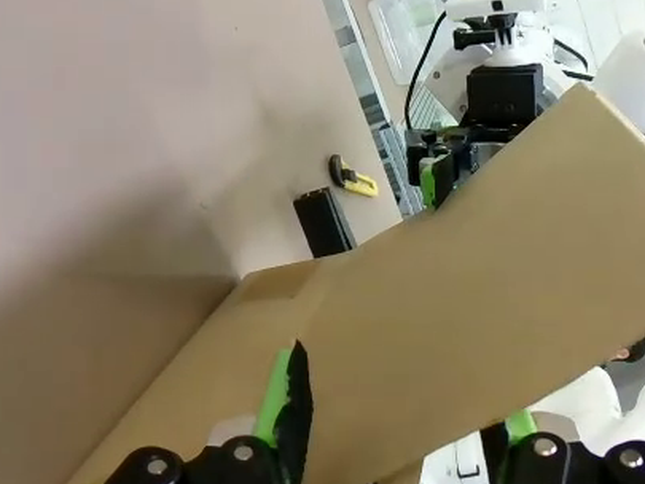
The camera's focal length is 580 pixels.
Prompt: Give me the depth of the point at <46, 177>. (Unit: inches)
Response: In this image, the depth of the point at <46, 177> is roughly 10.5 inches.

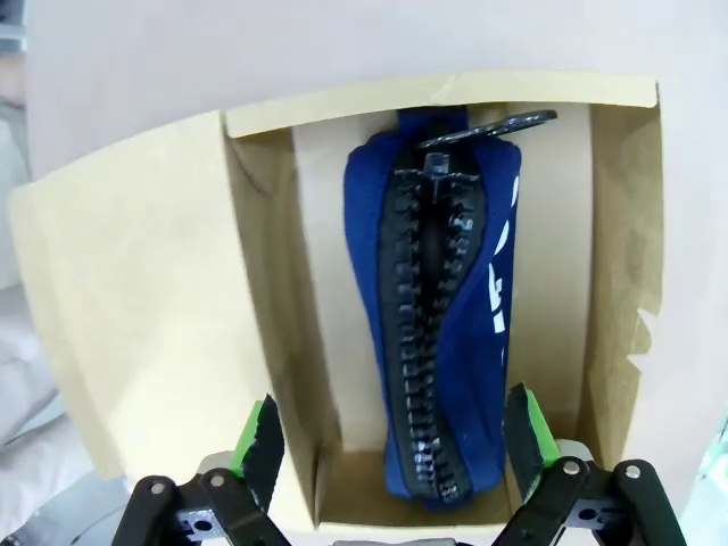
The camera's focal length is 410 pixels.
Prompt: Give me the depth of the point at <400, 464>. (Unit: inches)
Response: In this image, the depth of the point at <400, 464> is roughly 7.4 inches.

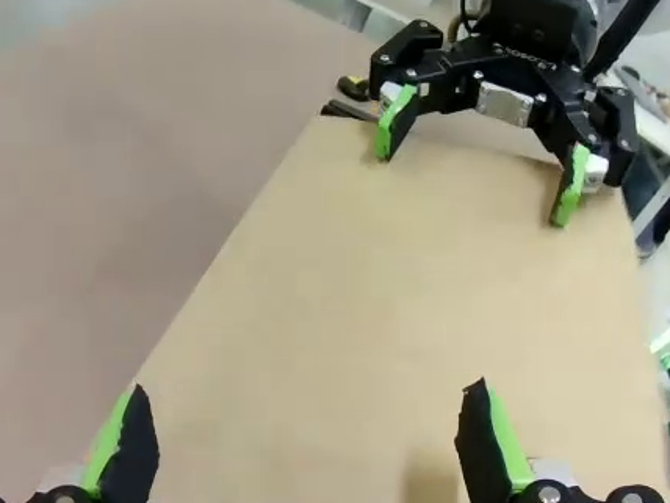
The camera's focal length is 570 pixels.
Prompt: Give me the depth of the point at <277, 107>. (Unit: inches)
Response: In this image, the depth of the point at <277, 107> is roughly 19.3 inches.

